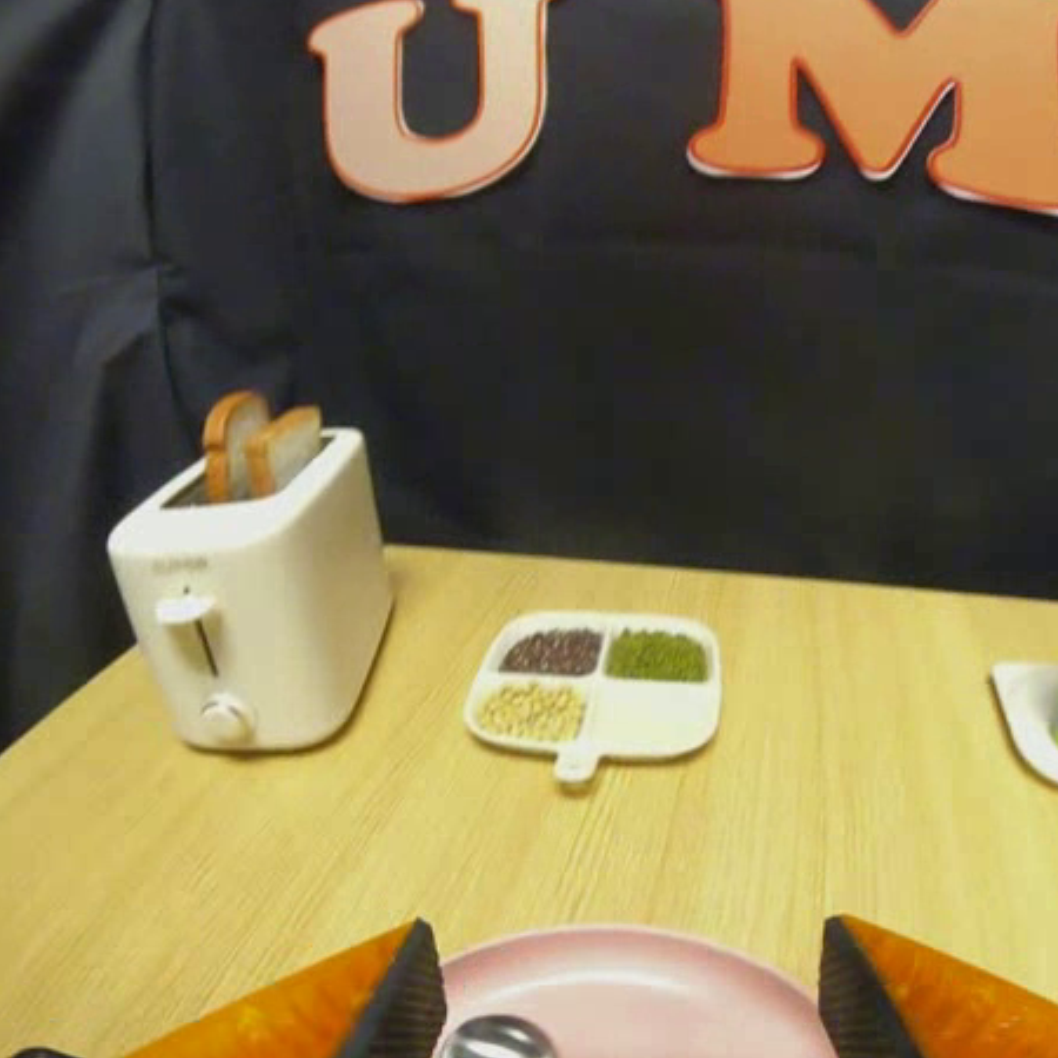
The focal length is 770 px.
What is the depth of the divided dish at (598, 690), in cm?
50.2
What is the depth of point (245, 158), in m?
0.624
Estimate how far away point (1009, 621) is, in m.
0.608
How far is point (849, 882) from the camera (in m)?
0.362
